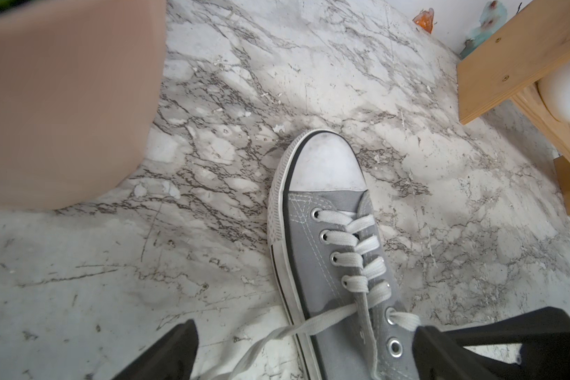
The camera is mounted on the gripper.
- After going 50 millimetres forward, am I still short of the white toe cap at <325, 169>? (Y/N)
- Y.
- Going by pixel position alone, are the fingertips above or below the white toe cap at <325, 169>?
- The fingertips appear below the white toe cap at <325, 169> in the image.
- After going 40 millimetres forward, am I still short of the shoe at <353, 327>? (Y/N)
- N.
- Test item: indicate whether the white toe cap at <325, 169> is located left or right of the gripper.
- Easy: right.
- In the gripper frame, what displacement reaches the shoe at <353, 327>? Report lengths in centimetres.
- Using the gripper's own axes, the move from the fingertips to the shoe at <353, 327> is 2.8 centimetres right, 3.0 centimetres down and 2.6 centimetres forward.
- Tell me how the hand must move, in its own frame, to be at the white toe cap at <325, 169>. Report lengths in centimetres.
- You'd move 1.5 centimetres right, 3.5 centimetres up and 9.2 centimetres forward.
